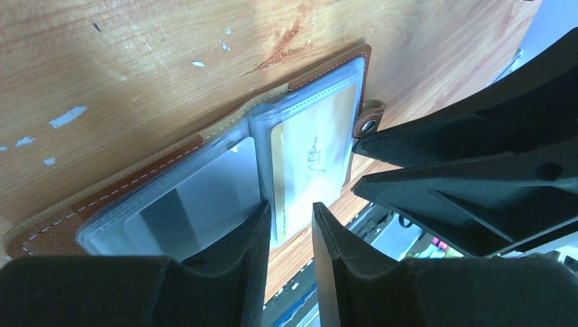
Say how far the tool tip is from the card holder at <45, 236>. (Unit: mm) 97 mm
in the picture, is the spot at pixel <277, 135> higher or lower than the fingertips higher
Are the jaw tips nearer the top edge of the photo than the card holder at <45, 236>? yes
